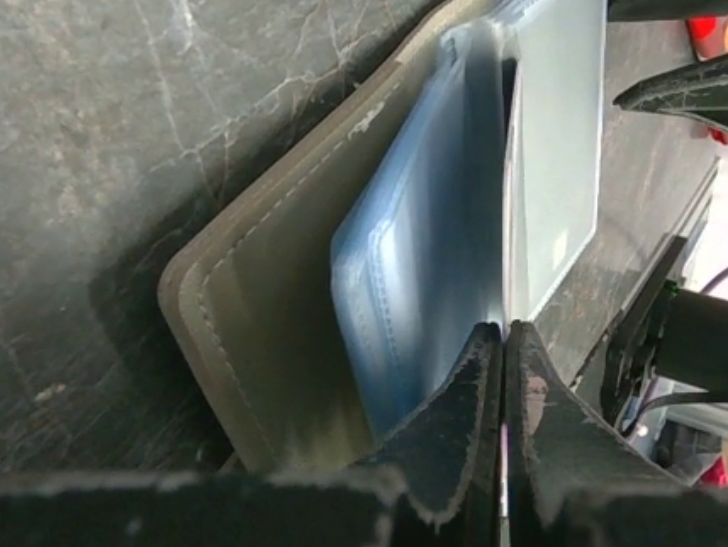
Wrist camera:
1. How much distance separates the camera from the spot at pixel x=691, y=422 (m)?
0.793 meters
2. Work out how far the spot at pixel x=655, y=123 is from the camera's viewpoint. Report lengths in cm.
35.7 centimeters
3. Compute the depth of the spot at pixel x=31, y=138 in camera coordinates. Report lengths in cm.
8.2 centimeters
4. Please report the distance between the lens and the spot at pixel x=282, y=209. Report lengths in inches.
4.3 inches
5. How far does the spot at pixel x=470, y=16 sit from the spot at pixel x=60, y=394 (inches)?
4.0 inches
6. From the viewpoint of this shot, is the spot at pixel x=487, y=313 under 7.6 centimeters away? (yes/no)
no
